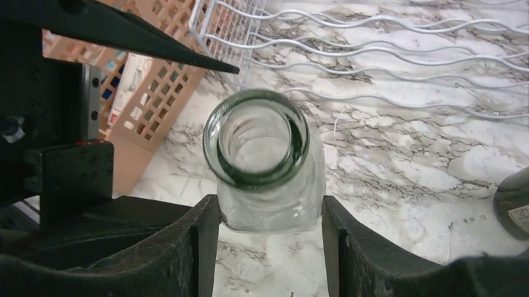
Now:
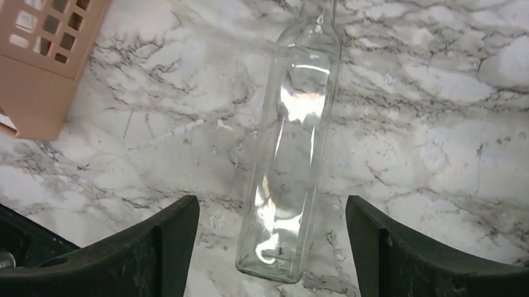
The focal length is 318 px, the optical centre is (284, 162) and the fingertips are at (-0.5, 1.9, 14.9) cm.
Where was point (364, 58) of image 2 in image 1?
[363, 152]
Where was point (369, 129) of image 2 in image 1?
[366, 205]
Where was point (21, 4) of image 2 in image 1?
[137, 103]
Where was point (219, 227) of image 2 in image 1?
[244, 272]
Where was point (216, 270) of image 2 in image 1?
out of view
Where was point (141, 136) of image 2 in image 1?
[193, 196]
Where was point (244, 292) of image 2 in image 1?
out of view
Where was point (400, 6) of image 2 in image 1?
[391, 119]
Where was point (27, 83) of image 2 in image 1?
[125, 152]
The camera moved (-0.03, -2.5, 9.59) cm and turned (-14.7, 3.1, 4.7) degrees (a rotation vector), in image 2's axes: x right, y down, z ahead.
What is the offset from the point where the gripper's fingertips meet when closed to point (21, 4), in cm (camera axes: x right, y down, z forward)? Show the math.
Same point in image 1: (137, 103)
Lens distortion: small
Corrected for the turn = (137, 103) rotated by (14.7, -3.1, -4.7) degrees = (94, 24)
Parallax in x = 94 - 21 = 73 px
Pixels from centre = 94 - 284 = -190 px
Depth = (focal length * move right - pixels from centre * move ahead) / parallax = (318 * (-0.03) - (-190) * 9.59) / 73 = (-9.54 - (-1822.1)) / 73 = 1812.56 / 73 = 24.8 cm
Right of the camera: about -20.8 cm
Down from the camera: about -12.6 cm
Offset = (right, down, depth) - fingertips = (-20.8, -12.6, 24.8) - (-0.5, 1.9, 14.9) = (-20.3, -14.5, 9.9) cm
Would closing now pinch that exact spot? no
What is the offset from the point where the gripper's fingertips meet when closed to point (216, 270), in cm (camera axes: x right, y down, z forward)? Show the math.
Same point in image 1: out of view, so can't triangulate
Depth: about 30.1 cm
Right of the camera = (x - centre x) * depth / focal length = (216 - 284) * 30.1 / 318 = -6.4 cm
Down from the camera = (y - centre y) * depth / focal length = (270 - 162) * 30.1 / 318 = 10.2 cm
Offset = (right, down, depth) - fingertips = (-6.4, 10.2, 30.1) - (-0.5, 1.9, 14.9) = (-5.9, 8.3, 15.2) cm
Would closing now pinch that exact spot? no
